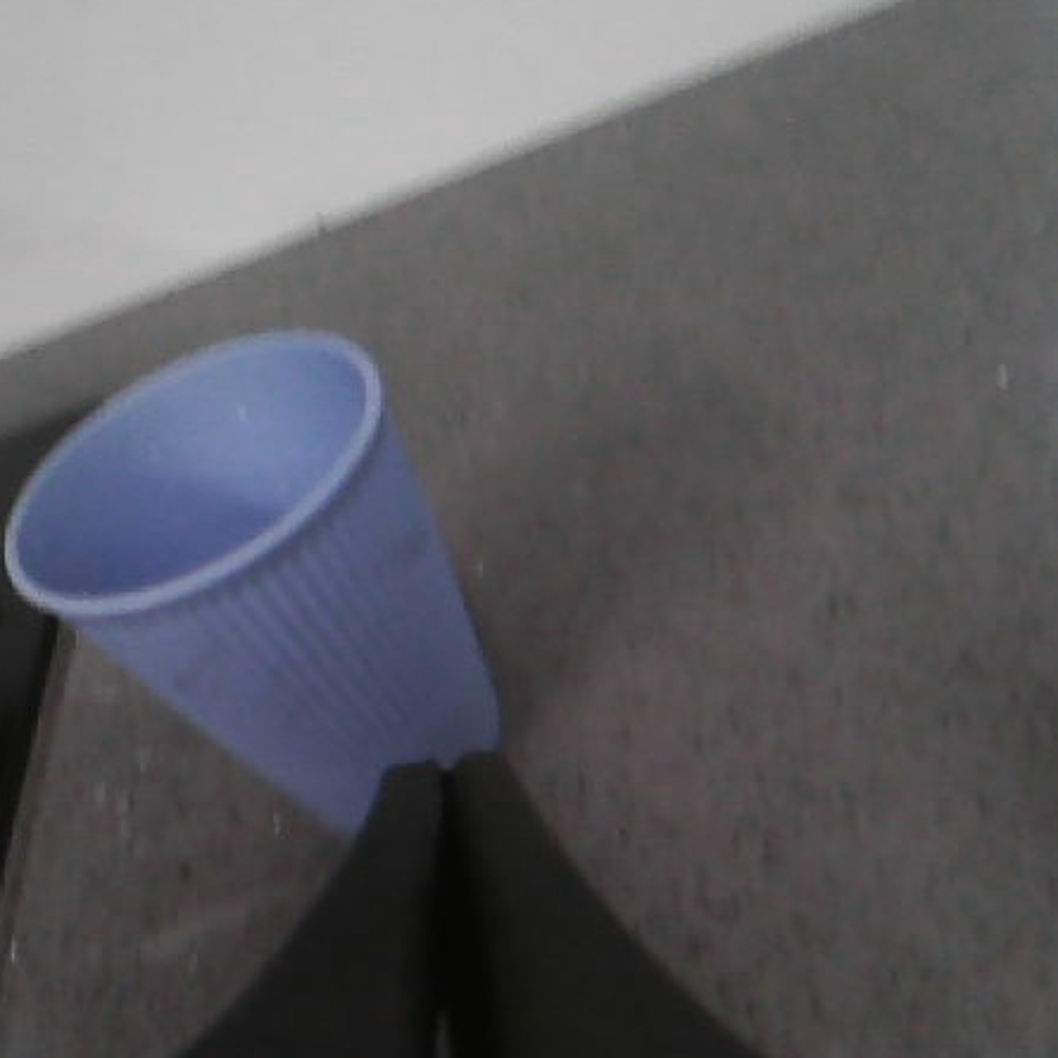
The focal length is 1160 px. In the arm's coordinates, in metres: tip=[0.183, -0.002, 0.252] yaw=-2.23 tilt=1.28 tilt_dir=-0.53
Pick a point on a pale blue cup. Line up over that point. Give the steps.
Pale blue cup: pixel (253, 578)
Where the gripper would land: below the picture
Offset right in the picture ≈ -0.045 m
Offset up in the picture ≈ 0.081 m
Picture right, in the arm's axes = (cos(yaw), sin(yaw)) = (cos(-2.23), sin(-2.23)) = (-0.612, -0.790)
Picture up, in the arm's axes = (-sin(yaw), cos(yaw)) = (0.790, -0.612)
Move = offset right × picture right + offset up × picture up = -0.045 × (-0.612, -0.790) + 0.081 × (0.790, -0.612) = (0.092, -0.014) m
Target = tip + move = (0.183, -0.002) + (0.092, -0.014) = (0.275, -0.016) m
Length of the move = √(0.092² + (-0.014)²) = 0.093 m
Lined up before the move (within 0.02 m)? 0.093 ≥ 0.02, so no
